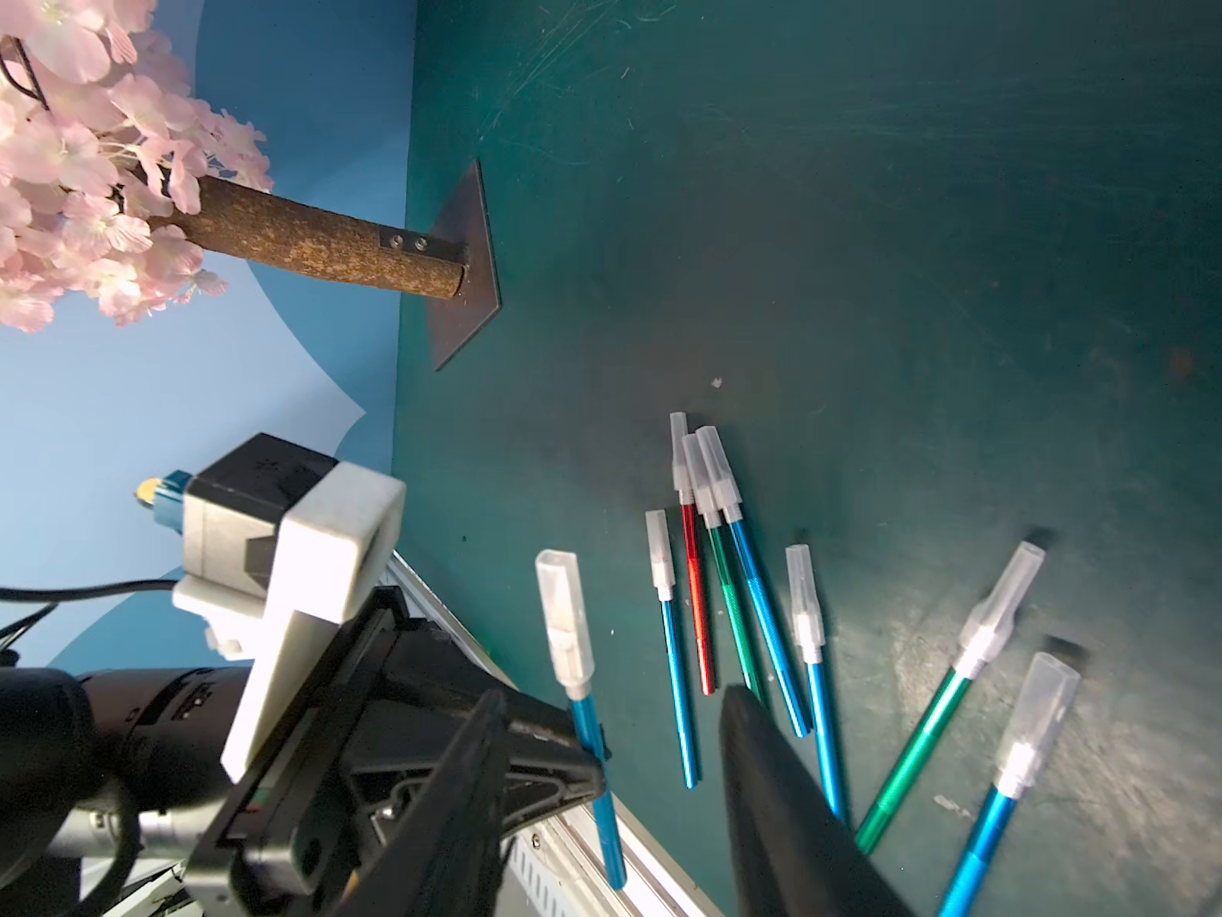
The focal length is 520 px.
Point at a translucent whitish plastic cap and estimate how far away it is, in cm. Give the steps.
Pixel: (989, 622)
Opposite edges: (964, 676), (1030, 544)
Size in the image = sqrt((1030 - 964)^2 + (676 - 544)^2) = 148 px
Actual size: about 5.0 cm
Distance from the camera = focal length * actual size / size in the image = 520 * 5.0 / 148 = 17.6 cm
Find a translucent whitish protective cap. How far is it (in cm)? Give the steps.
Pixel: (1051, 683)
Opposite edges: (1005, 795), (1059, 661)
Size in the image = sqrt((1059 - 1005)^2 + (795 - 661)^2) = 144 px
Actual size: about 4.8 cm
Distance from the camera = focal length * actual size / size in the image = 520 * 4.8 / 144 = 17.3 cm
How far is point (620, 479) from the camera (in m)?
0.331
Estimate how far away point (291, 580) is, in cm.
13.0
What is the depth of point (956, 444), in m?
0.193
